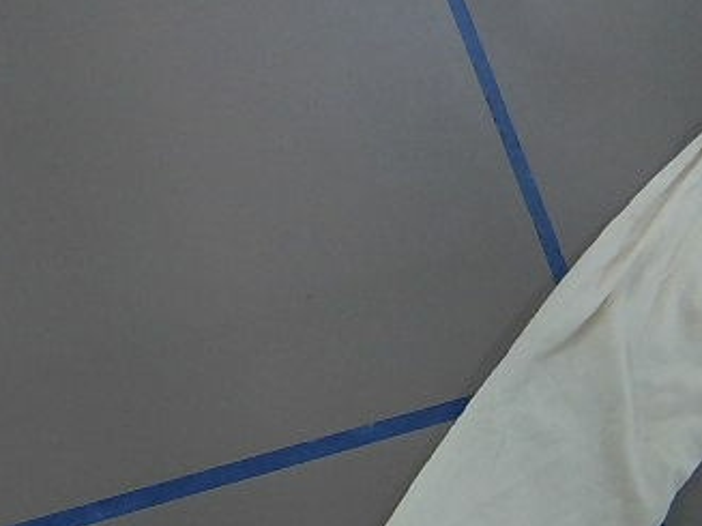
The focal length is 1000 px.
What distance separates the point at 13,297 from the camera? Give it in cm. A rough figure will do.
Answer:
The camera is 50 centimetres from the point at 13,297.
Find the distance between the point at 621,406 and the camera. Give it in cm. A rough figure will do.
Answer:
It's about 56 centimetres away.
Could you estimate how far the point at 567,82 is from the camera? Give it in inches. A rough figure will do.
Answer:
I'd say 24 inches.
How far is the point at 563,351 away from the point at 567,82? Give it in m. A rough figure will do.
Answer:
They're about 0.17 metres apart.
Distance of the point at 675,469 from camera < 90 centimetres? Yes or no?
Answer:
yes
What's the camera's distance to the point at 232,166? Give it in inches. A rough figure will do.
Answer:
Its depth is about 22 inches.
